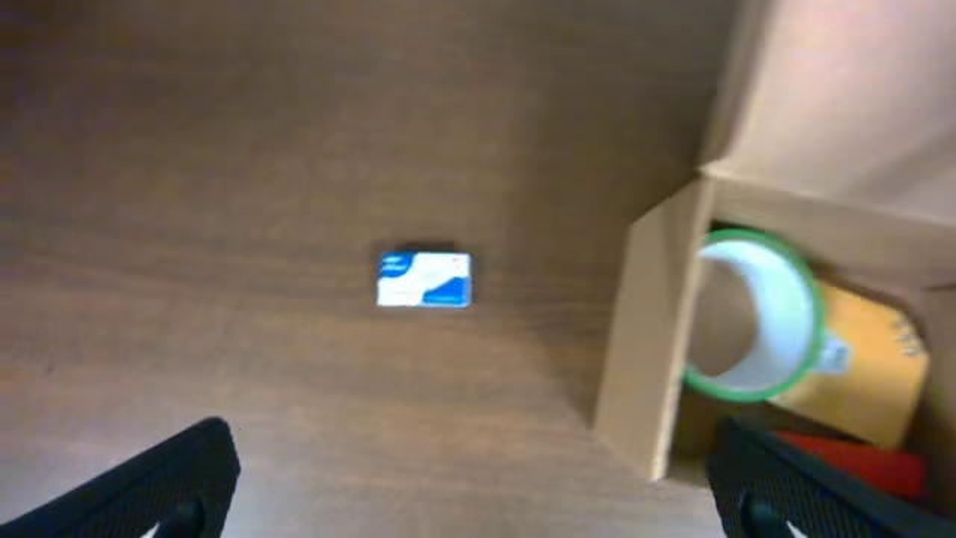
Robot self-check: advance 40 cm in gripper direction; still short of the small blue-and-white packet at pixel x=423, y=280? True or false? false
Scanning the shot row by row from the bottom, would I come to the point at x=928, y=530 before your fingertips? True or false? true
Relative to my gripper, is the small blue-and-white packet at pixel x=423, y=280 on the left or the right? left
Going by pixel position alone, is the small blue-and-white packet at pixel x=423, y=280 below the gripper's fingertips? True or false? false
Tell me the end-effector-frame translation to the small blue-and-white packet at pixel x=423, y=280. 3.3 cm to the left, 6.1 cm down and 18.7 cm forward
